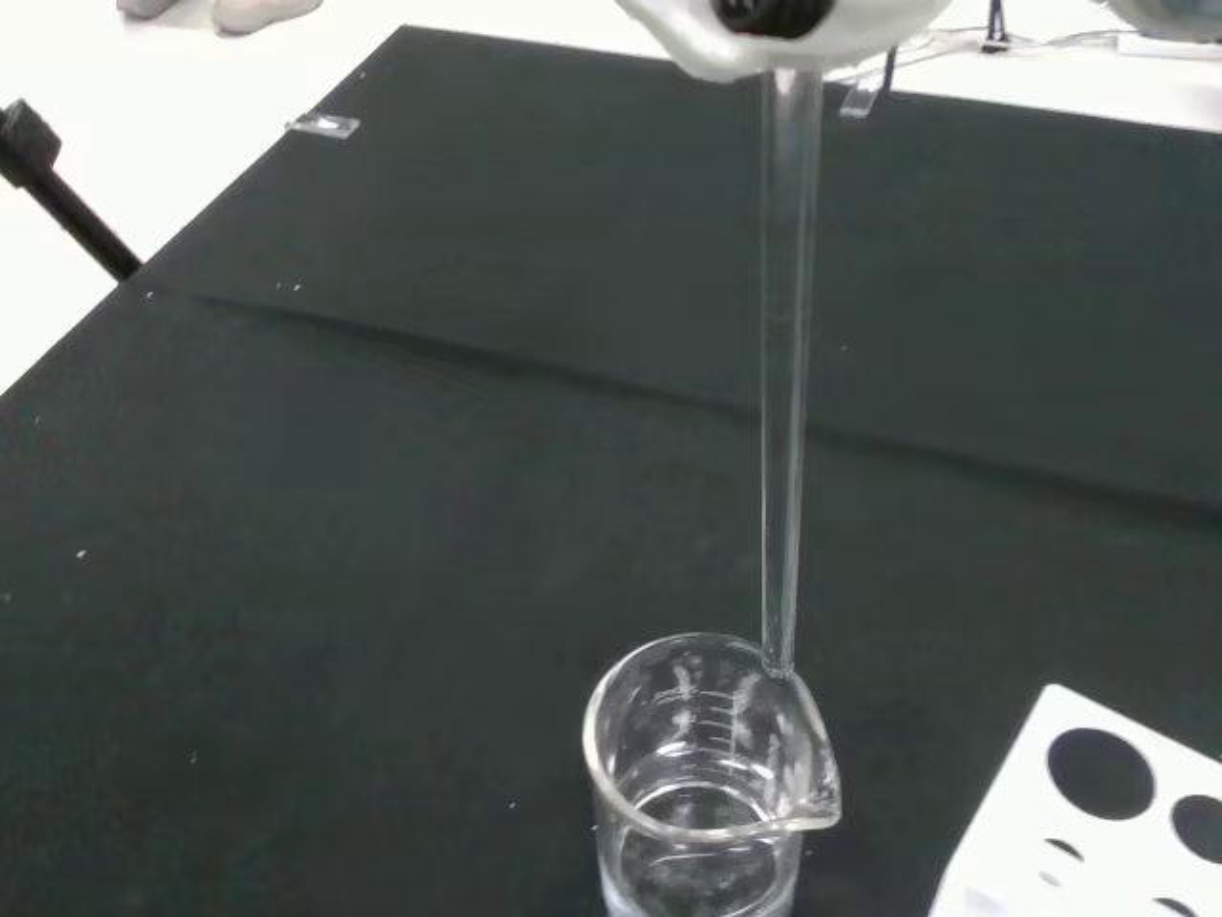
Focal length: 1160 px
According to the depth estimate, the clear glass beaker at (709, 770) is forty centimetres from the camera.
